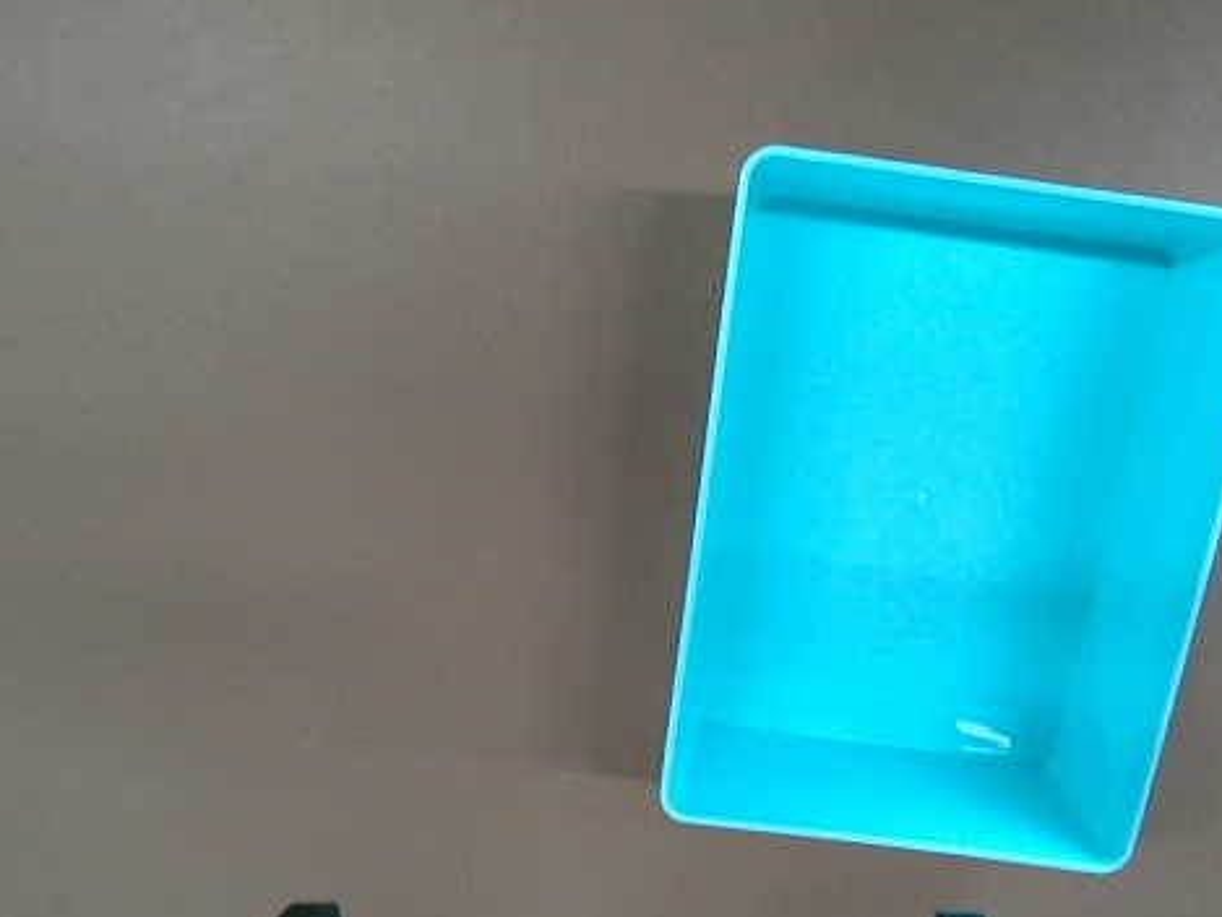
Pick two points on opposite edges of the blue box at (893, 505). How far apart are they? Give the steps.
Actual size ≈ 26.2 cm
Endpoints: (702, 479), (1216, 549)
Size in pixels = √((1216 − 702)² + (549 − 479)²) = 519 px
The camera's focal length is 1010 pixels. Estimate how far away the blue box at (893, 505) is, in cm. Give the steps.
Distance = focal length × actual size / size in pixels = 1010 × 26.2 / 519 = 51.0 cm
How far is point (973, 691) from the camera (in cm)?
59.4
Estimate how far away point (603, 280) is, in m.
0.536
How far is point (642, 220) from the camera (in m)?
0.528
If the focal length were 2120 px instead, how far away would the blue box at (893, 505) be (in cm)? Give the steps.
Distance = focal length × actual size / size in pixels = 2120 × 26.2 / 519 = 107.0 cm
